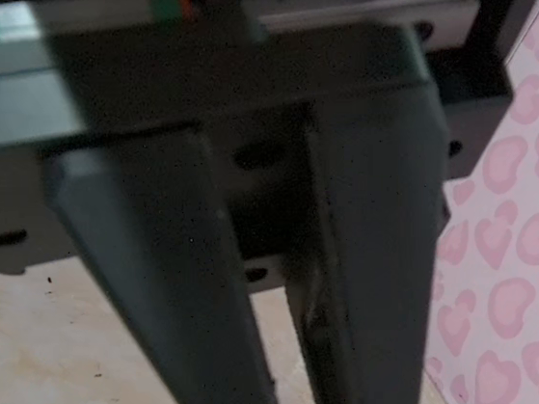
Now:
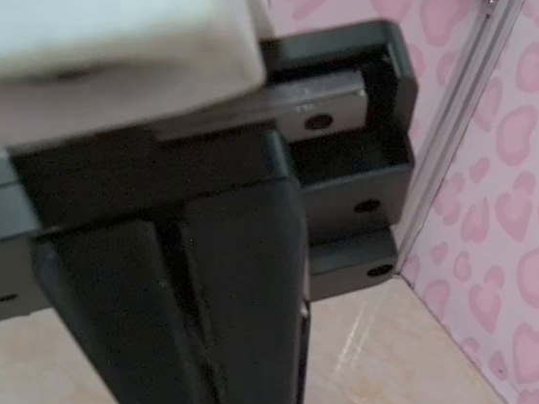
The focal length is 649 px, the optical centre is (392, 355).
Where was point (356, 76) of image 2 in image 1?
moved
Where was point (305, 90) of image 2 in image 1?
moved
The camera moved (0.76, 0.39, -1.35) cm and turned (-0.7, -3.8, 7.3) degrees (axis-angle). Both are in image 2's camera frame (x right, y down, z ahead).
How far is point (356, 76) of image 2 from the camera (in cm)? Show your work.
In image 1: it moved, so can't triangulate
Depth by eye: about 12.6 cm
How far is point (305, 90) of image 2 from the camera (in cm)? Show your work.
In image 1: it moved, so can't triangulate
Depth by eye: about 12.3 cm
